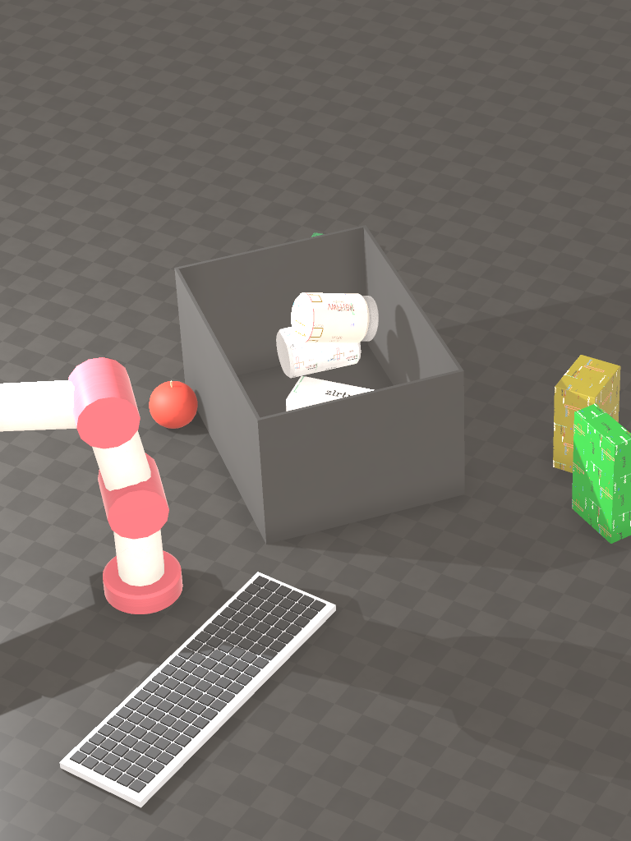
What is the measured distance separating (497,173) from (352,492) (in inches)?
37.62

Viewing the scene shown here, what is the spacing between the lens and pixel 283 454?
3.443 metres

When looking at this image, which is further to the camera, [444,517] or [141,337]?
[141,337]

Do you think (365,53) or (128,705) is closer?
(128,705)

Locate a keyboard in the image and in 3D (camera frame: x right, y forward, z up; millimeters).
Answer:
(197, 689), at (-154, 3278, -352)

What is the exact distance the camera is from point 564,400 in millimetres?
3554

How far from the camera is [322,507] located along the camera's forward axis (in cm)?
352.2

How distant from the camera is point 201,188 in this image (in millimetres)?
4283

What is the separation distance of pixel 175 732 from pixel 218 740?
0.057m

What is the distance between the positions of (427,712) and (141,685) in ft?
1.237

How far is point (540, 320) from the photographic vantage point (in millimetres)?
3931

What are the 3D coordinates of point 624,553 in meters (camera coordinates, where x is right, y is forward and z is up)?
(0.428, 3.479, -0.185)

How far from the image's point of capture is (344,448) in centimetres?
347.3

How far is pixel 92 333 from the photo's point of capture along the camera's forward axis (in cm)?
395.6

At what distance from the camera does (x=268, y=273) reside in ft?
12.316

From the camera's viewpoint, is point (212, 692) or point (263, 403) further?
point (263, 403)

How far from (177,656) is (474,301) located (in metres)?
0.935

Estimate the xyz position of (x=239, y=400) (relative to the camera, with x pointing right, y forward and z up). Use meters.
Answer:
(-0.105, 3.476, 0.028)
